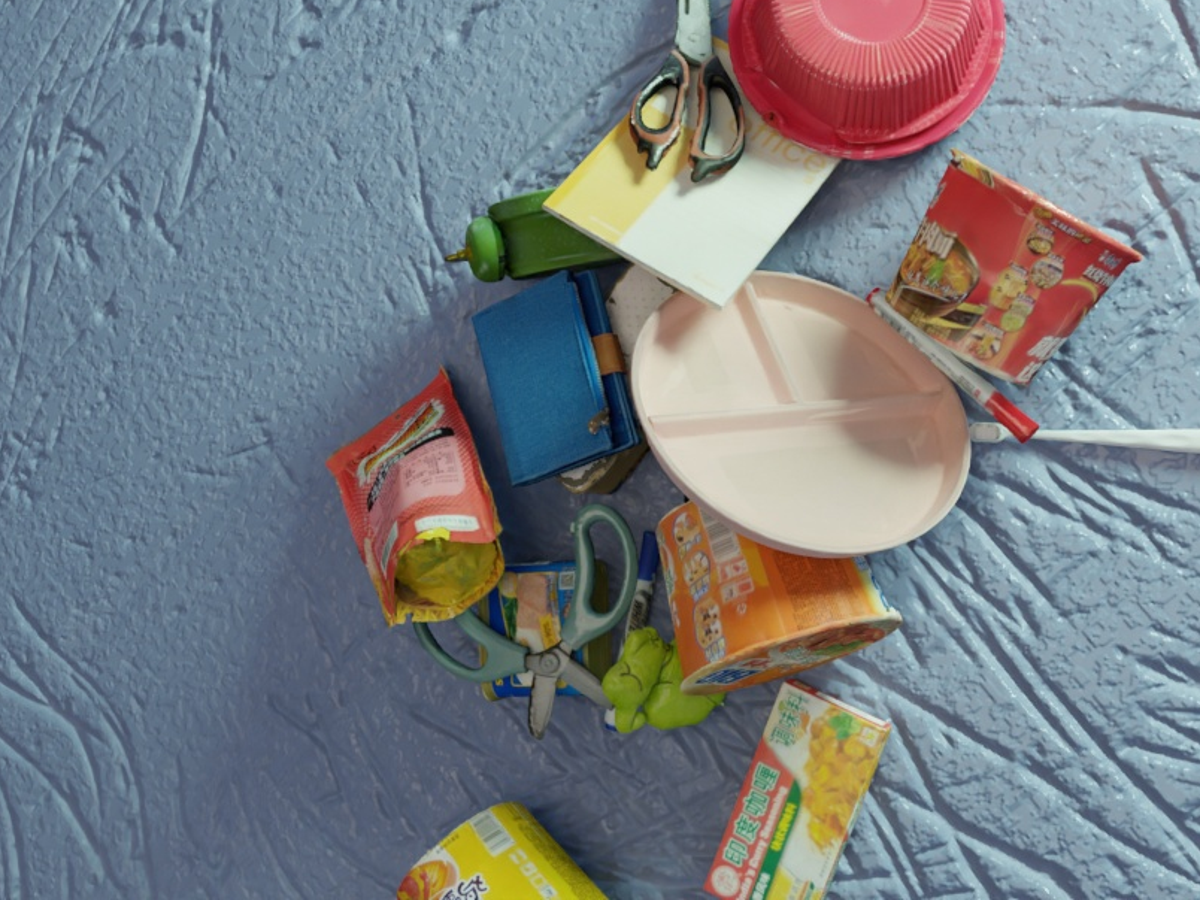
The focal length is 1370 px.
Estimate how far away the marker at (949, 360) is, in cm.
92.2
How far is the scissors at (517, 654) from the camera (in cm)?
96.7
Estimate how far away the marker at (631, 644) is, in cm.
99.6
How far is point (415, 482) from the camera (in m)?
0.97
